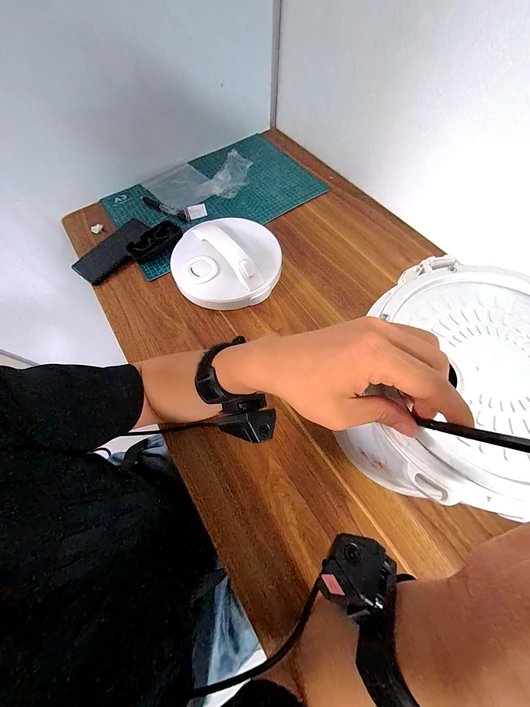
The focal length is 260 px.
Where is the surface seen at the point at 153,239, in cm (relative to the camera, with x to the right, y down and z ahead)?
(-21.4, -22.0, 49.2)

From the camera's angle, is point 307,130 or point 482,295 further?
point 307,130

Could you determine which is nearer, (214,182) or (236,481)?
(236,481)

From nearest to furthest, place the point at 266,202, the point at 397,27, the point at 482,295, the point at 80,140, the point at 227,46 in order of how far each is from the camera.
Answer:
1. the point at 482,295
2. the point at 227,46
3. the point at 266,202
4. the point at 397,27
5. the point at 80,140

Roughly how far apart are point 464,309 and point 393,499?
24.7 cm

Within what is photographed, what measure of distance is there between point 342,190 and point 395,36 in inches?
17.37

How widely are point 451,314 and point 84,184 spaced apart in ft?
3.883

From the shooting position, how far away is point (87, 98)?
21.70 inches

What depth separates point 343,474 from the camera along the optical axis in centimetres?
33.7

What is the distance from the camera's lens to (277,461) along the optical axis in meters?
0.346

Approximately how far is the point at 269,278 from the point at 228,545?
0.392 metres

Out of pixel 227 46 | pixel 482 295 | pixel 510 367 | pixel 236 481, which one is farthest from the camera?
pixel 227 46

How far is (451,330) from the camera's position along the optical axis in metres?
0.213

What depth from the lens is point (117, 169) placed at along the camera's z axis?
811mm

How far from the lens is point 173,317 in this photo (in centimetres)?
44.7

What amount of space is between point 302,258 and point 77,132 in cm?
70.4

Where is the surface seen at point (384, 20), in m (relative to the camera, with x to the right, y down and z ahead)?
(0.283, -0.785, 0.602)

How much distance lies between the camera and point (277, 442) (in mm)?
357

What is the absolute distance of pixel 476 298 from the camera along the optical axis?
0.731 feet

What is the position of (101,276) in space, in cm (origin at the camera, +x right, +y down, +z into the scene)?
(-31.6, -14.9, 49.3)

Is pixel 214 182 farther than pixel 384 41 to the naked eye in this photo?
No

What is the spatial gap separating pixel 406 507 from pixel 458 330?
235 mm

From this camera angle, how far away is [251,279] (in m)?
0.426
